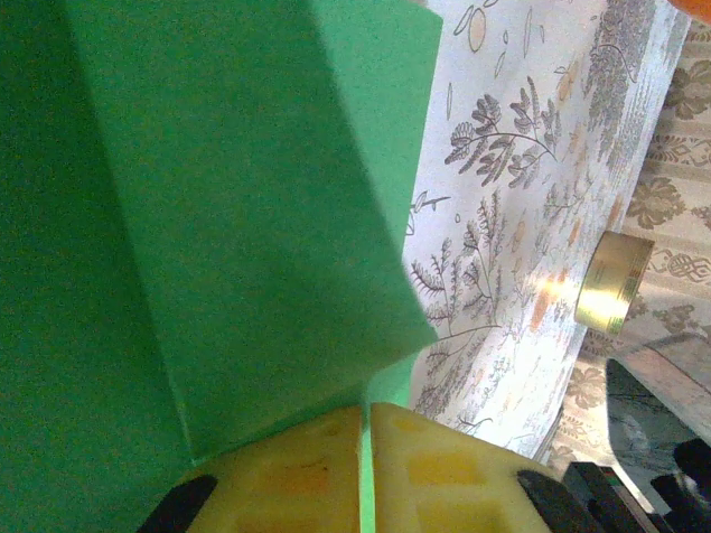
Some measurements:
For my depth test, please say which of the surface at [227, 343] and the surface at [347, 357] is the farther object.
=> surface at [347, 357]
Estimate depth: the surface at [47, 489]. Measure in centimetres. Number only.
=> 5.3
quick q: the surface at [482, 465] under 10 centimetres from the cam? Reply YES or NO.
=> YES.
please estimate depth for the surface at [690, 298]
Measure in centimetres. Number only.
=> 55.2
